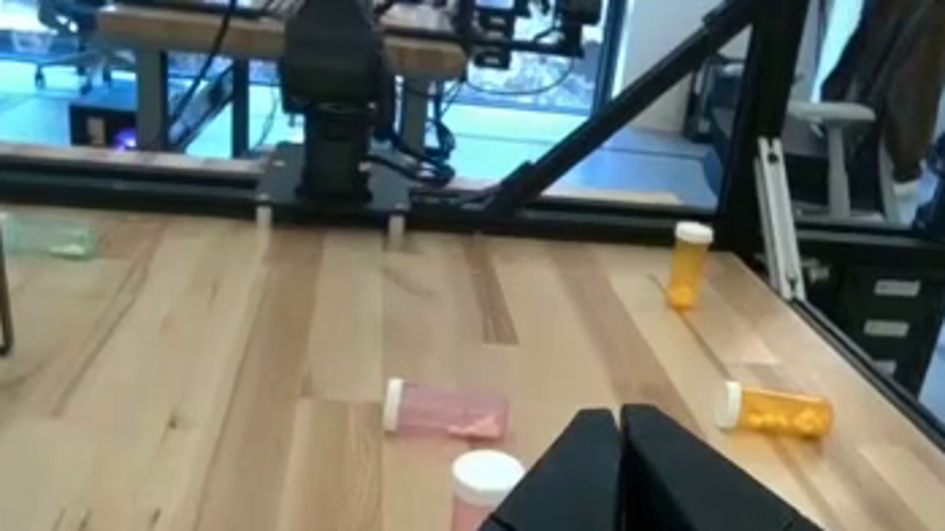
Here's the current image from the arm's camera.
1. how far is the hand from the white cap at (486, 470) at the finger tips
21.9 cm
